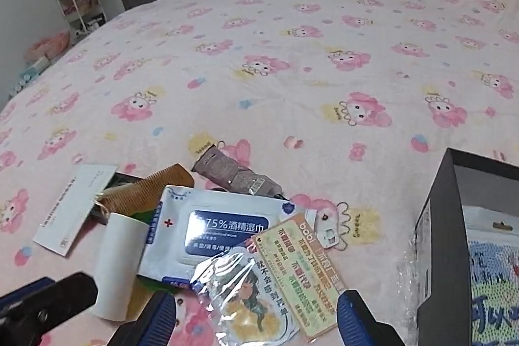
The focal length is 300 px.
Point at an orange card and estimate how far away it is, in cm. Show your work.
Pixel: (303, 282)
Edge pixels: (279, 290), (330, 262)
Apparent span = sqrt((330 - 279)^2 + (290 - 262)^2) = 58 px
True span: about 5.2 cm
Depth = focal length * true span / apparent span = 300 * 5.2 / 58 = 26.9 cm
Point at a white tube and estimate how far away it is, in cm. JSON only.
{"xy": [120, 267], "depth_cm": 26.1}
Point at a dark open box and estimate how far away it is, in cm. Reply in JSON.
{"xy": [436, 252], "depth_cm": 21.6}
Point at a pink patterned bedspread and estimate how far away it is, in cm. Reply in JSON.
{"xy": [309, 66], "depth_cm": 47.6}
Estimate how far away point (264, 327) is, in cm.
24.6
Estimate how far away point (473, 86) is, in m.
0.41
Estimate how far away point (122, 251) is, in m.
0.26
